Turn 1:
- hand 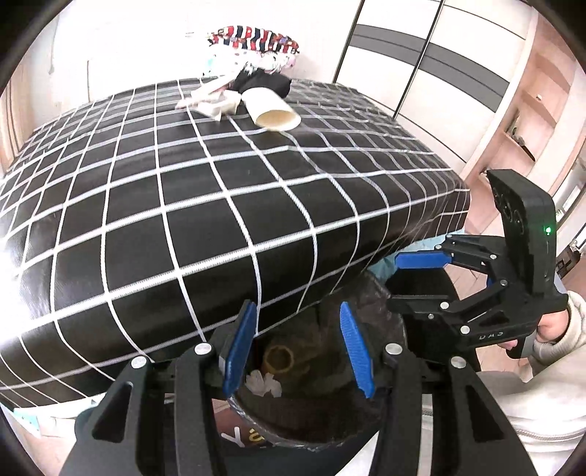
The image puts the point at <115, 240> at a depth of 111 millimeters.
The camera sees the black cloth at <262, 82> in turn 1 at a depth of 273 millimeters.
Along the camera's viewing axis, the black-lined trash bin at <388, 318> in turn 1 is 281 millimeters out.
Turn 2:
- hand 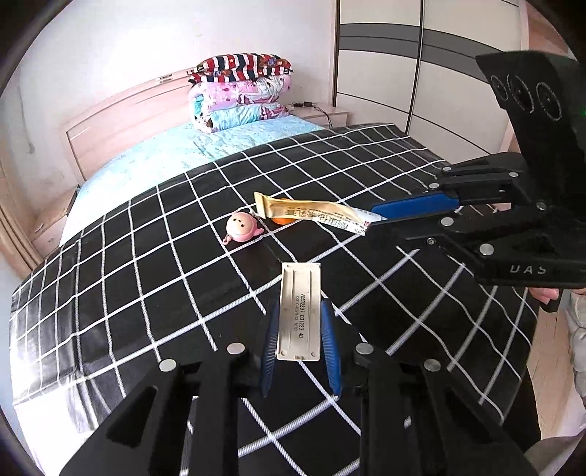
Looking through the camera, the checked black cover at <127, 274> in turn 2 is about 184 millimeters away.
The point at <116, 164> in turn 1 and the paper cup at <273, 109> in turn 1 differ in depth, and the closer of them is the point at <116, 164> in turn 1.
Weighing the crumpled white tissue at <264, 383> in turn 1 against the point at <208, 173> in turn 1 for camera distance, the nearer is the point at <208, 173> in turn 1.
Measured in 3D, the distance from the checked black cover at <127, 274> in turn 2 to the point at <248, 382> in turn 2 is 201 millimeters.
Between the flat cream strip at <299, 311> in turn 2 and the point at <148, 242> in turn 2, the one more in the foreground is the flat cream strip at <299, 311> in turn 2.
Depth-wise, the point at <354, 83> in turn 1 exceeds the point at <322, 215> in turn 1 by 1584 millimeters.
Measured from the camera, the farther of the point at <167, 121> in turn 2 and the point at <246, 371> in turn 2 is the point at <167, 121> in turn 2.
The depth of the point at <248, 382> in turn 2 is 67 millimeters.
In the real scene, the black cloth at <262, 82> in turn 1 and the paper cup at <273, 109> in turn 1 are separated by 113 millimeters, point to point.
